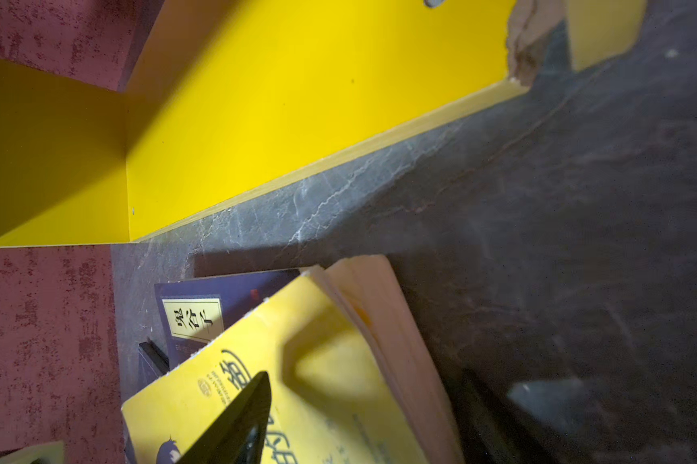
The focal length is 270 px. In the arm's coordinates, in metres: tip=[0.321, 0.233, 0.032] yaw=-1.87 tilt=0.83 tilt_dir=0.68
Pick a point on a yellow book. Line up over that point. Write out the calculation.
Yellow book: at (358, 426)
Where the gripper would land: (357, 389)
Gap right in the picture ≈ 0.005 m
Gap up in the picture ≈ -0.007 m
Picture right, in the arm's axes = (cos(yaw), sin(yaw)) = (cos(-1.87), sin(-1.87)) = (-0.295, -0.956)
Picture up, in the arm's axes = (-sin(yaw), cos(yaw)) = (0.956, -0.295)
Move = gap right · picture right + gap up · picture up = 0.005 · (-0.295, -0.956) + (-0.007) · (0.956, -0.295) = (-0.008, -0.003) m
Target = tip + move = (0.321, 0.233) + (-0.008, -0.003) = (0.313, 0.230) m
Distance to move = √((-0.008)² + (-0.003)²) = 0.009 m
Lined up to begin with (within 0.02 m)? 0.009 < 0.02, so yes
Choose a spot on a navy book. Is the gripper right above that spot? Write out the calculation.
Navy book: at (202, 305)
Where the gripper would land: (357, 389)
Gap right in the picture ≈ -0.139 m
Gap up in the picture ≈ 0.001 m
Picture right, in the arm's axes = (cos(yaw), sin(yaw)) = (cos(-1.87), sin(-1.87)) = (-0.295, -0.956)
Picture up, in the arm's axes = (-sin(yaw), cos(yaw)) = (0.956, -0.295)
Move = gap right · picture right + gap up · picture up = -0.139 · (-0.295, -0.956) + 0.001 · (0.956, -0.295) = (0.042, 0.133) m
Target = tip + move = (0.321, 0.233) + (0.042, 0.133) = (0.363, 0.366) m
Distance to move = √(0.042² + 0.133²) = 0.139 m
Lined up (within 0.02 m)? 0.139 ≥ 0.02, so no
